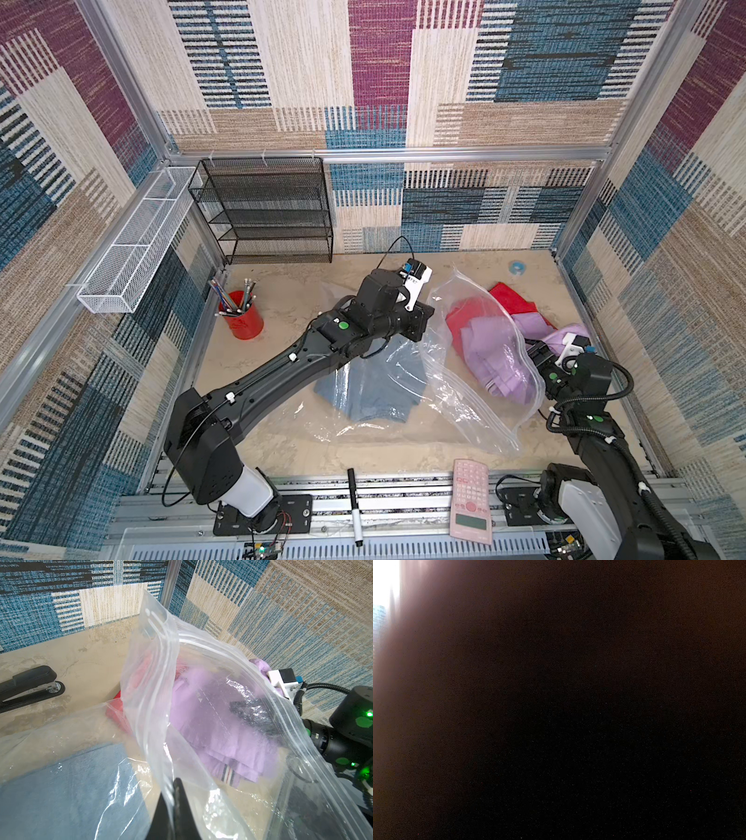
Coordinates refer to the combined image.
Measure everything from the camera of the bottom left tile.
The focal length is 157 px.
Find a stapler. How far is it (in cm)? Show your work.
Position in the image: (15, 691)
Edges: (9, 679), (18, 708)
Span in the image = sqrt((18 - 9)**2 + (708 - 679)**2) = 30 px
True span ~ 6.1 cm
Distance from the camera = focal length * true span / span in the image = 157 * 6.1 / 30 = 31.9 cm
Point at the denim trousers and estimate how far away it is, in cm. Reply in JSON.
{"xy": [66, 790], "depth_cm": 25.5}
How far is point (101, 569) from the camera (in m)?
0.441
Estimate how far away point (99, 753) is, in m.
0.297
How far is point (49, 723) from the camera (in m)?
0.337
